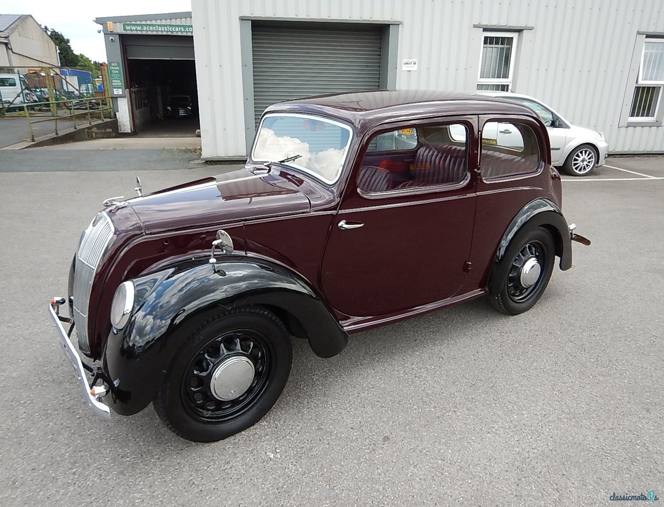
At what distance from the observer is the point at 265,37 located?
9586mm

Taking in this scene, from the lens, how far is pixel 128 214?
2.53m

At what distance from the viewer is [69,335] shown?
2.74m

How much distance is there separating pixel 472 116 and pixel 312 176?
3.94 ft

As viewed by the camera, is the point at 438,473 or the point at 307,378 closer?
the point at 438,473

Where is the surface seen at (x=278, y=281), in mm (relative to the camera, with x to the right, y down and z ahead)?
(-290, 152, 2455)

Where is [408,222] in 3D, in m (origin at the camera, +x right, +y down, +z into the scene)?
(0.50, -0.21, 3.01)

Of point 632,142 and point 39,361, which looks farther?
point 632,142

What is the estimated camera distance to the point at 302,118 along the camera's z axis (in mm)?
3225

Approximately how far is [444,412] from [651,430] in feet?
3.79

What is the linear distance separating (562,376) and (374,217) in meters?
1.67

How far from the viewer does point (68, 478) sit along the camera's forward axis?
2227mm

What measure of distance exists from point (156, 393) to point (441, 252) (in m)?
2.04

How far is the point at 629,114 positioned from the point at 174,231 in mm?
12392

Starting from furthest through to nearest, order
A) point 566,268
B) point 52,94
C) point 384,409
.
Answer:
point 52,94 > point 566,268 > point 384,409

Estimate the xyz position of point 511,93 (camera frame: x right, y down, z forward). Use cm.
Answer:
(350, -311, 886)

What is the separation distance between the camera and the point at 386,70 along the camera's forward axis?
9859mm

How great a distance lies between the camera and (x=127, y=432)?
2.55 meters

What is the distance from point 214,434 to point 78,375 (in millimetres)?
762

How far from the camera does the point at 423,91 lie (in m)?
3.57

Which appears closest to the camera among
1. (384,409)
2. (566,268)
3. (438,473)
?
(438,473)

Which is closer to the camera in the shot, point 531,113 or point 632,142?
point 531,113

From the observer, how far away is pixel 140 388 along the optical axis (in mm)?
2182
